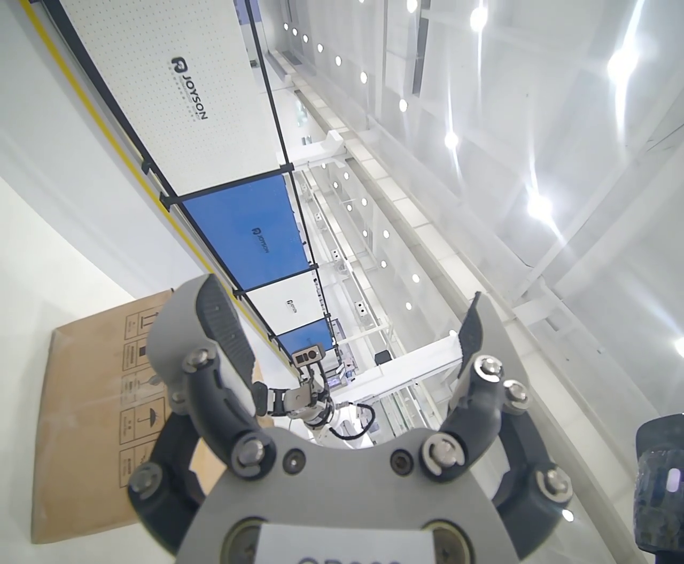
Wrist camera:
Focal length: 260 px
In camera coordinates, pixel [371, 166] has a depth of 861.1 centimetres.
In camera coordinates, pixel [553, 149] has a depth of 423.5 centimetres.
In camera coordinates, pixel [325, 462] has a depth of 6.1 centimetres.
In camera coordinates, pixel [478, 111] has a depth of 515.4 centimetres.
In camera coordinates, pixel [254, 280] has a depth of 330.2 centimetres.
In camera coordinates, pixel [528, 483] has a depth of 6.3 centimetres.
